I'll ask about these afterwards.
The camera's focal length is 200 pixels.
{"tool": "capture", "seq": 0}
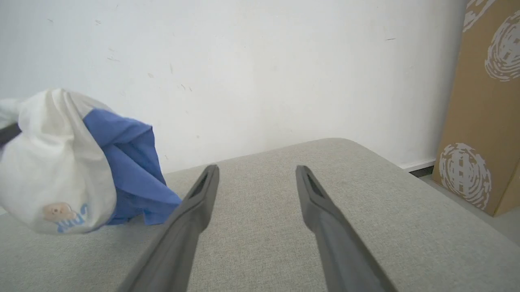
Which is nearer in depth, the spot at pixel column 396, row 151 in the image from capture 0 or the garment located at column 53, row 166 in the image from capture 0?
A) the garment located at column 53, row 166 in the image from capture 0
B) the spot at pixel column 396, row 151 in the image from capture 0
A

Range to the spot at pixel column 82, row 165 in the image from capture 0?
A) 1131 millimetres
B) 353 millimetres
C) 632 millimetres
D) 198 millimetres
D

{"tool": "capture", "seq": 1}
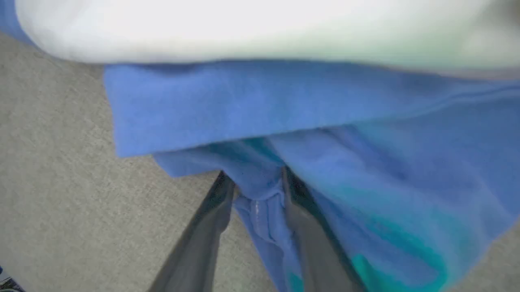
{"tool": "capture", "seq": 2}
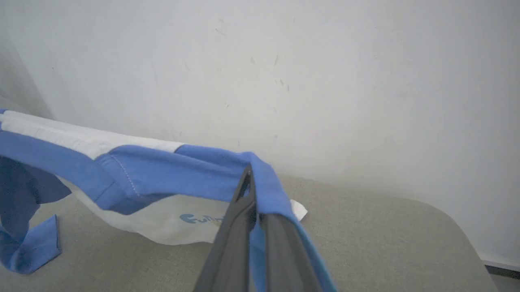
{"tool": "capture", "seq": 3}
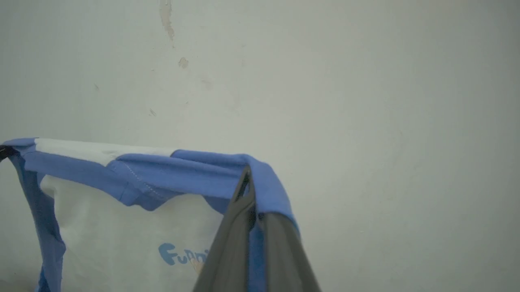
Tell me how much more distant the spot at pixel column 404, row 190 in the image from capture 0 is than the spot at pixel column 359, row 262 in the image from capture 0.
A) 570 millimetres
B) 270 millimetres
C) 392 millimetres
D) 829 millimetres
B

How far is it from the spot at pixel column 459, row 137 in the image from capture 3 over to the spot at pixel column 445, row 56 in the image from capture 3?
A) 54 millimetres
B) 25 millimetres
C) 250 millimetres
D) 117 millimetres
D

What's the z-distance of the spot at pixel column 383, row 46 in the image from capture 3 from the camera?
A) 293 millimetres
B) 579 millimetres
A

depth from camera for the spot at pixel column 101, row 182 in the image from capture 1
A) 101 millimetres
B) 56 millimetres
A

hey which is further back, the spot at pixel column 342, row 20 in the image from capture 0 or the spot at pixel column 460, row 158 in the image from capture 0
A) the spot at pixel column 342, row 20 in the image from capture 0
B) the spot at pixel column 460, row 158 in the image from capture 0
B

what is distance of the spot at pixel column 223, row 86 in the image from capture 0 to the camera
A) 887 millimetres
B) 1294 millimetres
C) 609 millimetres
C

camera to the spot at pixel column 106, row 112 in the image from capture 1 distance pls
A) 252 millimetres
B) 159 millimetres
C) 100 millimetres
C

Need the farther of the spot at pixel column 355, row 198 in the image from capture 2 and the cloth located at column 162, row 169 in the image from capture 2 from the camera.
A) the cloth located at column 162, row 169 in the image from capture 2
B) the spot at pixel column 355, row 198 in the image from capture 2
B

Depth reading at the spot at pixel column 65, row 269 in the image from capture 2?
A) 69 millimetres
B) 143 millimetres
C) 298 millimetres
C

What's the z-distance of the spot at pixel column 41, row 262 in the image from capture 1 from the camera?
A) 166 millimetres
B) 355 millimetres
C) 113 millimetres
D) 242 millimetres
C

